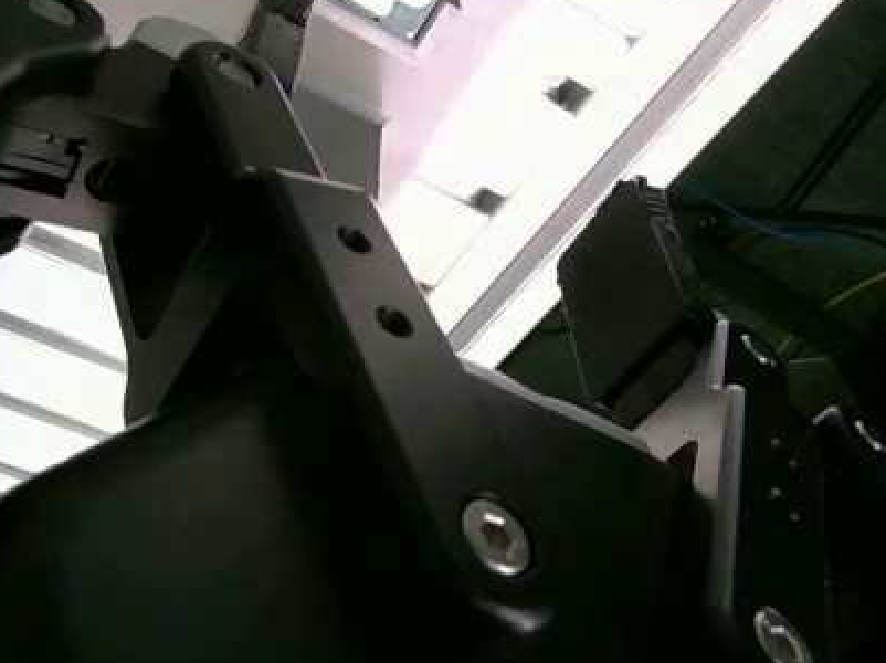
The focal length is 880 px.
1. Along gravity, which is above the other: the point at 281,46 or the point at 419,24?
The point at 281,46
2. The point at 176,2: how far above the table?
0 mm
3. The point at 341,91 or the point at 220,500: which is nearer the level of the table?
The point at 341,91
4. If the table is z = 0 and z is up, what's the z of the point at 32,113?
117 mm
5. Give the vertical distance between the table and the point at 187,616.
172 mm
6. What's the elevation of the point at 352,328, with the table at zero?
145 mm
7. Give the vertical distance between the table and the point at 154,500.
163 mm
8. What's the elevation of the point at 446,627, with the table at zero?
172 mm
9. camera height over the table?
201 mm
